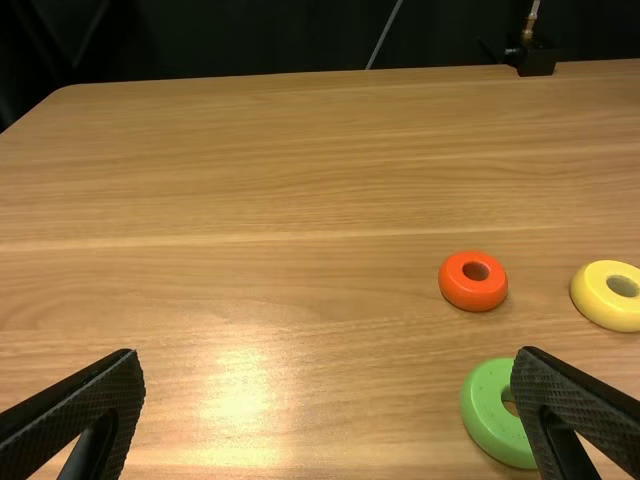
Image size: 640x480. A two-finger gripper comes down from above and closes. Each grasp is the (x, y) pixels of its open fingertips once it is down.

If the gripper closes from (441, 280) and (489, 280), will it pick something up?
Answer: No

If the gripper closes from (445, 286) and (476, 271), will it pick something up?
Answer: No

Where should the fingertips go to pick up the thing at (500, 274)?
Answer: [[422, 273], [521, 305]]

